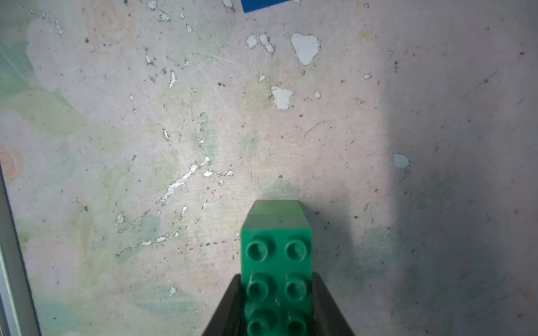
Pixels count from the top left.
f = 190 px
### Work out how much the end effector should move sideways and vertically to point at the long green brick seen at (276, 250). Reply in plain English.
Move 0.2 cm right and 2.6 cm up.

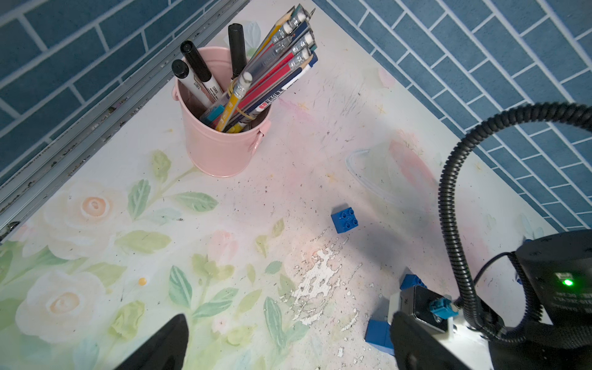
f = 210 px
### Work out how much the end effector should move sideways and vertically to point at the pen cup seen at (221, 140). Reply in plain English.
Move 6.8 cm left and 4.2 cm up.

